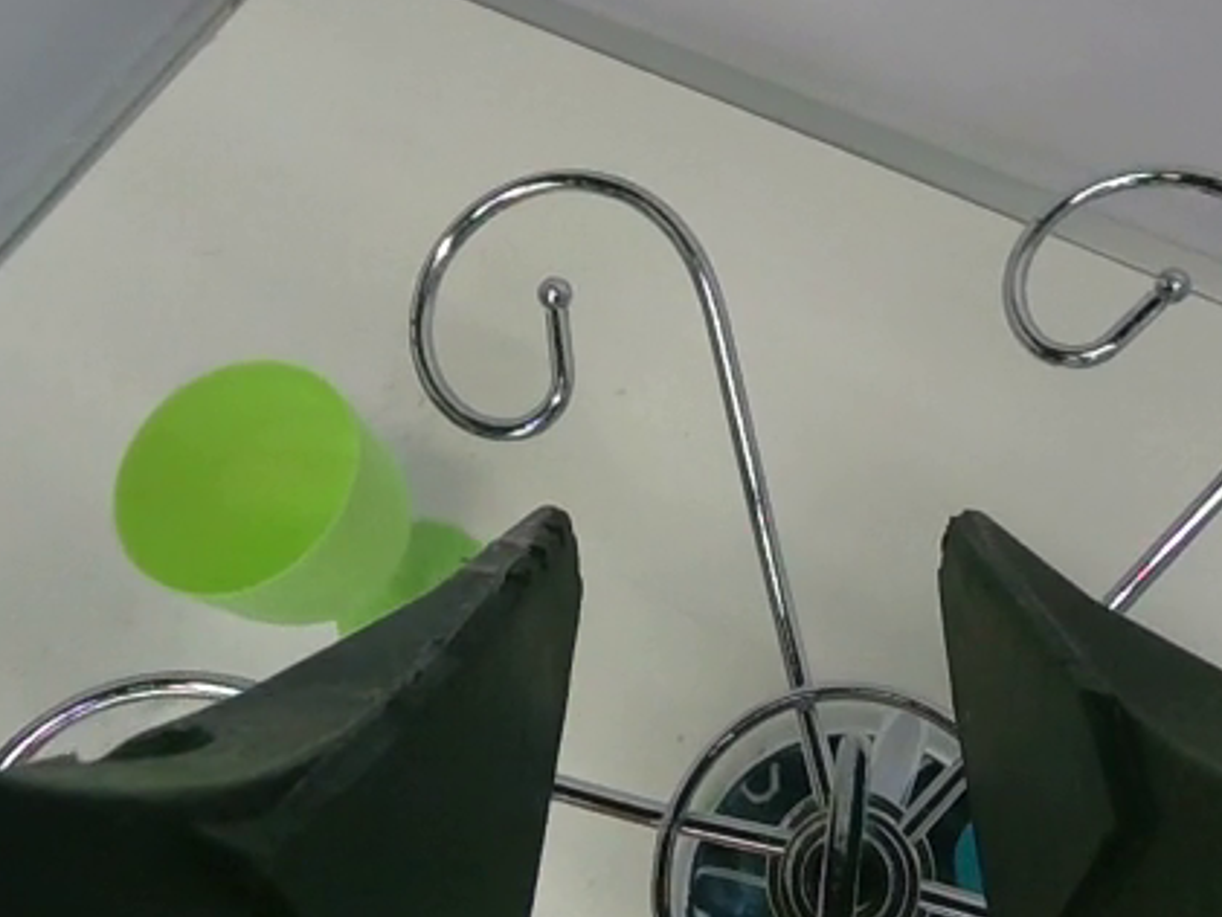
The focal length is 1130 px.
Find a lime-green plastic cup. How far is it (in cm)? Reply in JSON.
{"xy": [259, 497], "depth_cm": 43.2}
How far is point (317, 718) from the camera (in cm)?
8.0
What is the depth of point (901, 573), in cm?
51.0
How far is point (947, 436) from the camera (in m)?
0.54
